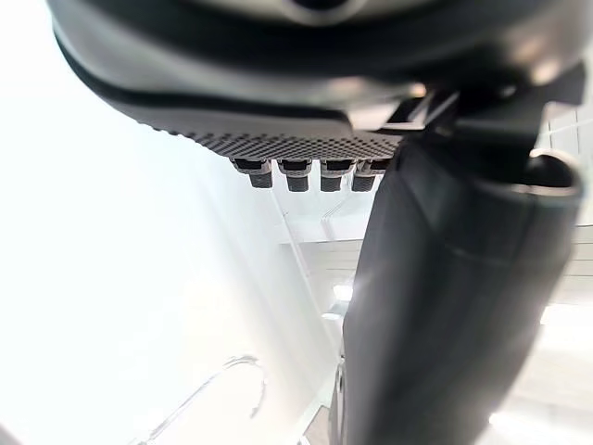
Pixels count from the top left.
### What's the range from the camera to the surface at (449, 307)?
The surface at (449, 307) sits about 4.9 centimetres away.

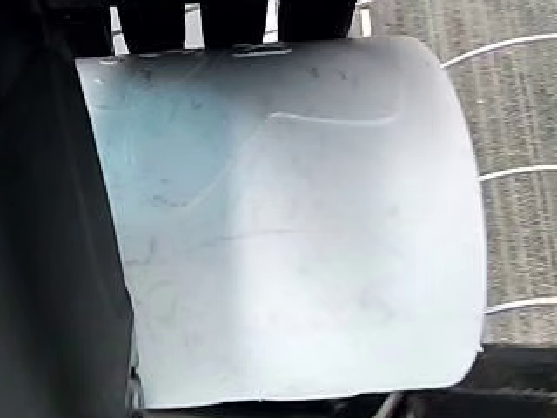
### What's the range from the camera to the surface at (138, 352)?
The surface at (138, 352) sits about 9.4 centimetres away.

